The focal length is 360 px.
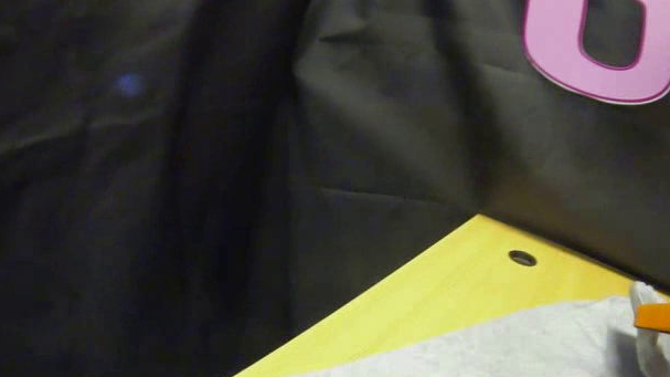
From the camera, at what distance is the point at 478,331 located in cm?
34.8

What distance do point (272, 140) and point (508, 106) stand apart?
46.4 cm

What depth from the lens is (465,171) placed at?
681 mm

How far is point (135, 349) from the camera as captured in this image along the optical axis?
48.1 cm

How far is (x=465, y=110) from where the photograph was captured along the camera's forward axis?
648 mm

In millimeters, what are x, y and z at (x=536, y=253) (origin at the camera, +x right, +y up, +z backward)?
(361, -119, -549)

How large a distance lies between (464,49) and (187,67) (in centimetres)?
49.2

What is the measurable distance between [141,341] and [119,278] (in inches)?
5.52

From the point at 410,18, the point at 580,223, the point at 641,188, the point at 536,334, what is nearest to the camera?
the point at 536,334

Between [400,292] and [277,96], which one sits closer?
[400,292]

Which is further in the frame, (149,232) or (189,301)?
(189,301)

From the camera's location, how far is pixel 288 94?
71.9cm

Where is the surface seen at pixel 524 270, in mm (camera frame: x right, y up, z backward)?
(302, -138, -490)

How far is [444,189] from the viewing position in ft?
2.305

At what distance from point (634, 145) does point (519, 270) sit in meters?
0.333

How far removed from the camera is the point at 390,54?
26.57 inches

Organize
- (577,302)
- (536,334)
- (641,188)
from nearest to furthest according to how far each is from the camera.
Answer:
(536,334) → (577,302) → (641,188)

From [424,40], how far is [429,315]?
0.586 meters

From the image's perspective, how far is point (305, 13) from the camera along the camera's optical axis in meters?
0.679

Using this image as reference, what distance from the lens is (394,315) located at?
387 mm

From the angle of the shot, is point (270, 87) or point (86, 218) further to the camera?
point (270, 87)

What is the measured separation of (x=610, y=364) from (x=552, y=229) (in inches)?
14.32

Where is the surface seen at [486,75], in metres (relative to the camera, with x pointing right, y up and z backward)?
(0.273, 0.259, -0.606)
